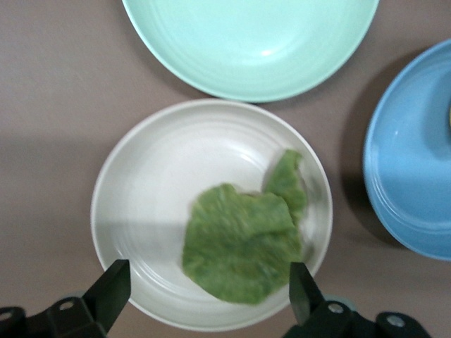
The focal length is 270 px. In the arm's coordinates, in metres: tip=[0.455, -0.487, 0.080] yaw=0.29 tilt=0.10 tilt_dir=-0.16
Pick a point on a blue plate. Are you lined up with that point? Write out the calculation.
Blue plate: pixel (407, 144)
Spot straight below the gripper: (207, 232)
Gap right in the image ≈ 0.183 m
Gap up in the image ≈ 0.074 m
Image right, in the arm's axes = (cos(yaw), sin(yaw)) = (cos(0.29), sin(0.29)) = (0.958, 0.286)
Image up, in the arm's axes = (-sin(yaw), cos(yaw)) = (-0.286, 0.958)
Move = gap right × image right + gap up × image up = 0.183 × (0.958, 0.286) + 0.074 × (-0.286, 0.958) = (0.154, 0.123) m
Goal = tip + move = (0.455, -0.487) + (0.154, 0.123) = (0.609, -0.364) m
Length of the move = √(0.154² + 0.123²) = 0.197 m
Lined up (within 0.02 m)? 0.197 ≥ 0.02, so no
